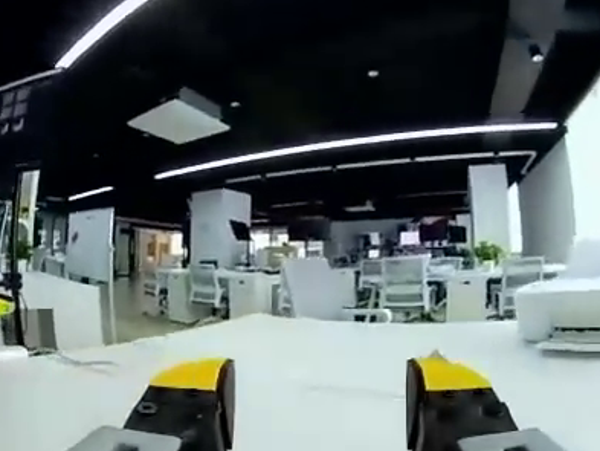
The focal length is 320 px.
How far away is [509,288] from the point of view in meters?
2.55

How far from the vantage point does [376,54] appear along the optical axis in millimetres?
2535

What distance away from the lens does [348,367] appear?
0.65m

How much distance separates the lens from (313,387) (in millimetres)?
555

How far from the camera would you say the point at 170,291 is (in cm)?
430.7

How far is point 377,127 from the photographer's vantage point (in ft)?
13.53

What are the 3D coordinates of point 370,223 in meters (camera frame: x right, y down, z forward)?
(1.197, -0.024, 5.408)

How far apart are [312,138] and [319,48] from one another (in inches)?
79.86

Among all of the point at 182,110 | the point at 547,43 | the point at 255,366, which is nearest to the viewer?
the point at 255,366

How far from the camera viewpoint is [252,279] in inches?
150.06

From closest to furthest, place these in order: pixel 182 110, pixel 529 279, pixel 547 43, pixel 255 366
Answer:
pixel 255 366 → pixel 547 43 → pixel 529 279 → pixel 182 110

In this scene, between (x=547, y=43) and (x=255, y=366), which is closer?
(x=255, y=366)

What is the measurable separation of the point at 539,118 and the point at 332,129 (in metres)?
2.92

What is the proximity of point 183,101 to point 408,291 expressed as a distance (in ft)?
9.81

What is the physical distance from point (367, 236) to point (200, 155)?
9.957 ft

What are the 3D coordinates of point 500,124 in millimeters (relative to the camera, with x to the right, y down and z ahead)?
(2572, -1299, 3429)

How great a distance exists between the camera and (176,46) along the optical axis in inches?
93.68

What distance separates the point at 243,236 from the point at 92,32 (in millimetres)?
3752

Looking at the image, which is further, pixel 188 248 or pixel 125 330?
pixel 188 248

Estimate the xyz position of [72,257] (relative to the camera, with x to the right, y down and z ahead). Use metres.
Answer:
(-2.143, 0.314, 2.464)

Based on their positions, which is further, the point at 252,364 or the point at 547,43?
the point at 547,43

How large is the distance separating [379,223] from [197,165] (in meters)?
3.16

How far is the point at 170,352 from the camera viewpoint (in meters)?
0.73
